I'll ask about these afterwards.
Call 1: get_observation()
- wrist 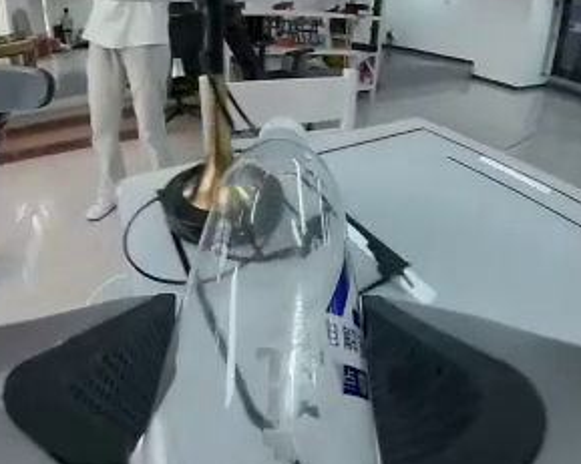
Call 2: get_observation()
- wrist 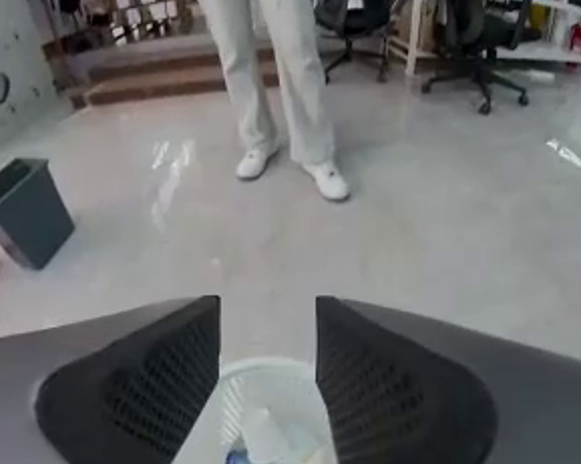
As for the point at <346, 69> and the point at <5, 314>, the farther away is the point at <346, 69>.
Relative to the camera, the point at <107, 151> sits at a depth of 4.5 ft.
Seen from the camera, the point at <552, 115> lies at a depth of 4.7 ft.
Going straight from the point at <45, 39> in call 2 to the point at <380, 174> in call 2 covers 10.7 ft.
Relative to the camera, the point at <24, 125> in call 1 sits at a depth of 6.5 ft.
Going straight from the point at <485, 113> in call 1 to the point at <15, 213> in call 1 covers 15.6 ft.
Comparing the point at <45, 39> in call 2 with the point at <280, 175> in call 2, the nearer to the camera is the point at <280, 175> in call 2.
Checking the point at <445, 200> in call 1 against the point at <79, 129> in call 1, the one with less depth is the point at <445, 200> in call 1.
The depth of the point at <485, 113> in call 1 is 10.9 ft.
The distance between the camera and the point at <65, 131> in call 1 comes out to 6.9 ft.
